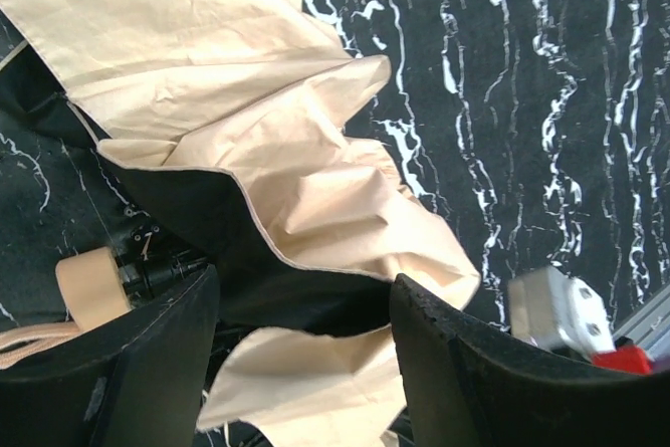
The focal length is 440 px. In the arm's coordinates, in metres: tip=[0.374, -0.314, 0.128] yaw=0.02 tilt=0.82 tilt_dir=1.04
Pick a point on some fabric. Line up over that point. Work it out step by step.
Fabric: at (219, 83)
Spot straight below the gripper: (300, 275)
Offset right in the picture ≈ -0.006 m
Offset up in the picture ≈ 0.069 m
Picture right, in the arm's axes = (cos(yaw), sin(yaw)) = (cos(0.02), sin(0.02)) = (1.000, 0.020)
Picture up, in the arm's axes = (-sin(yaw), cos(yaw)) = (-0.020, 1.000)
Move = offset right × picture right + offset up × picture up = -0.006 × (1.000, 0.020) + 0.069 × (-0.020, 1.000) = (-0.007, 0.069) m
New position = tip + move = (0.374, -0.314) + (-0.007, 0.069) = (0.367, -0.245) m
Distance to move = √((-0.007)² + 0.069²) = 0.069 m
Lined up before the move (within 0.02 m)? 0.069 ≥ 0.02, so no
